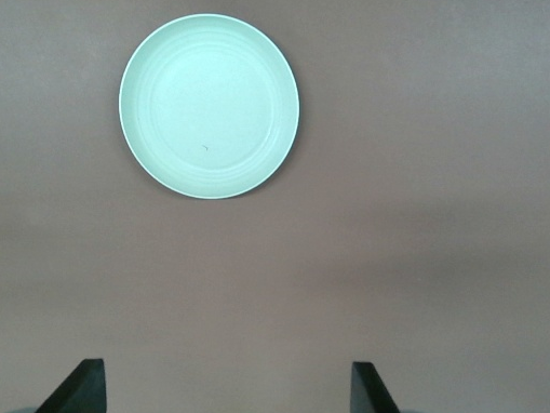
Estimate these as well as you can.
Depth reading at pixel (472, 122)? I need it in m.
Answer:
roughly 0.568 m
distance from camera to pixel (390, 140)? I need it in m.
Answer:
roughly 0.568 m
Tell me the distance between the camera and pixel (169, 238). I need it in m.
Answer:
roughly 0.584 m
How far off is pixel (396, 267) from whoever took this picture? I need it in m.
Answer:
roughly 0.605 m
